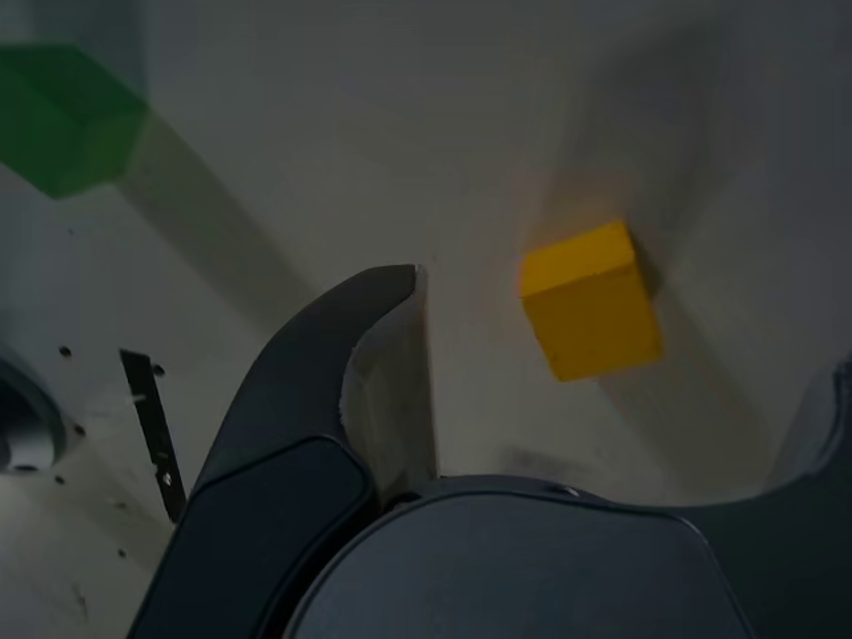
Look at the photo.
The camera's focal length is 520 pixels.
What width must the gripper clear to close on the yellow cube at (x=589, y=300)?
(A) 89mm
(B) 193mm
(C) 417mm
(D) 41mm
D
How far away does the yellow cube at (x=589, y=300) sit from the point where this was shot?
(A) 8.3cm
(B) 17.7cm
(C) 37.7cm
B
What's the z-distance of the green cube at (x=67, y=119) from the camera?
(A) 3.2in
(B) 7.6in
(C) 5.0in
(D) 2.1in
B
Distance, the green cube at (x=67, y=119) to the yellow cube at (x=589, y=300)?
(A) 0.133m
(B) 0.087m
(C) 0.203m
C
